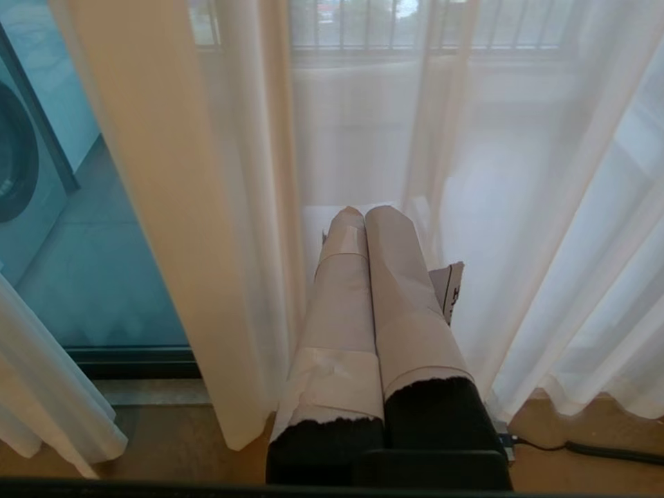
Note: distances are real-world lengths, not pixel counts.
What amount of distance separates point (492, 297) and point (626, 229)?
0.261m

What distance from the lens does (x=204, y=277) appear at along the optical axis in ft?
2.374

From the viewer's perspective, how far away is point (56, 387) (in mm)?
942

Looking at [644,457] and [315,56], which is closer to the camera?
[315,56]

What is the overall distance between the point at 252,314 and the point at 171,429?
0.592m

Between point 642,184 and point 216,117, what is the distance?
62.1cm

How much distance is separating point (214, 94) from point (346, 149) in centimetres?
21.1

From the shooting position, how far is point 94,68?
49.1 cm

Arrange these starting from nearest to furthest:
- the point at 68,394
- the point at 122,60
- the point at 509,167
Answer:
the point at 122,60 < the point at 509,167 < the point at 68,394

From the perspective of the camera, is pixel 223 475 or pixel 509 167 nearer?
pixel 509 167

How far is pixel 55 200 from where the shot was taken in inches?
34.77

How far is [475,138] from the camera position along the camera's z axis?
0.637m

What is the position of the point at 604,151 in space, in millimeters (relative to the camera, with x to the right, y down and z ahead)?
(361, -129, 592)

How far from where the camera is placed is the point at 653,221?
0.684 metres

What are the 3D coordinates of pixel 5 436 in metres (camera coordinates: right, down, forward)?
(-0.800, 0.460, 1.079)

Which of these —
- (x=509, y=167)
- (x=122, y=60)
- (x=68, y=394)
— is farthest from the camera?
(x=68, y=394)

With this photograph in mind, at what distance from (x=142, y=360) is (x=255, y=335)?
1.848 feet

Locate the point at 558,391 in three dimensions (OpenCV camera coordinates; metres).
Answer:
(0.621, 0.393, 1.222)

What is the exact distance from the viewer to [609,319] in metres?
0.987

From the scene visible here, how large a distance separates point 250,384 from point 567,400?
2.827ft

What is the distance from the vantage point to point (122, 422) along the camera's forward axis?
122.5 cm

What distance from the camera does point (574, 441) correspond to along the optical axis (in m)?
1.227

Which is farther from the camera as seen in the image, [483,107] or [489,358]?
[489,358]
